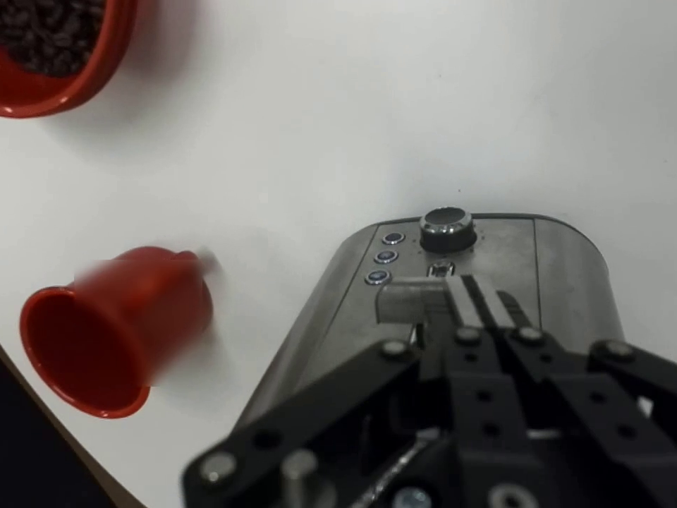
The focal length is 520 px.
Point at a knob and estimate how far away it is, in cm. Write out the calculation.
Pixel: (447, 230)
Edge pixels: (420, 231), (474, 229)
Apparent span = sqrt((474 - 420)^2 + (231 - 229)^2) = 54 px
Real span ≈ 2.5 cm
Distance = focal length * real span / apparent span = 520 * 2.5 / 54 = 24.1 cm
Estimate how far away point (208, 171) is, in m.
0.338
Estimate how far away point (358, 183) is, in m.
0.311
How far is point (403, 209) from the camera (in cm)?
30.9
